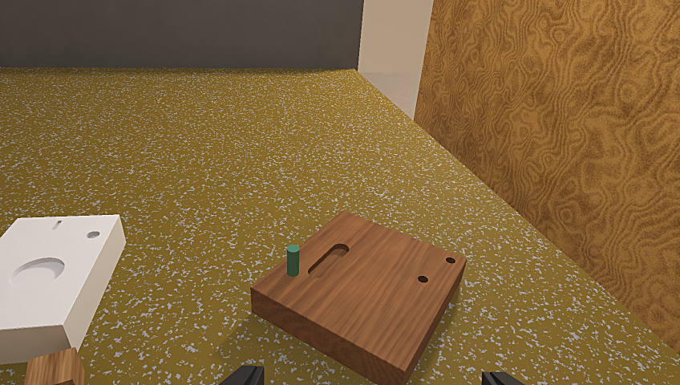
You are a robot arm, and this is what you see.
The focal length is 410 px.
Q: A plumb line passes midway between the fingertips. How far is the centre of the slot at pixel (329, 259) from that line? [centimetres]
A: 24.1
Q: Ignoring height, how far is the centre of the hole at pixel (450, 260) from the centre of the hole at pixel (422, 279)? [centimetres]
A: 4.7
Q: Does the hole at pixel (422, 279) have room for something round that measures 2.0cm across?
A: no
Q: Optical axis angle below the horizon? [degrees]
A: 30
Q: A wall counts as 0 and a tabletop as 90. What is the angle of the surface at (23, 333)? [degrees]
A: 0
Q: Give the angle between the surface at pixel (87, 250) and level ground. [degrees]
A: 0
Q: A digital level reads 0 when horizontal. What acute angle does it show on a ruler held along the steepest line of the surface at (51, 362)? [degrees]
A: 0
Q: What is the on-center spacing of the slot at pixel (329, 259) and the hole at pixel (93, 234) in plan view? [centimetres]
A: 24.2
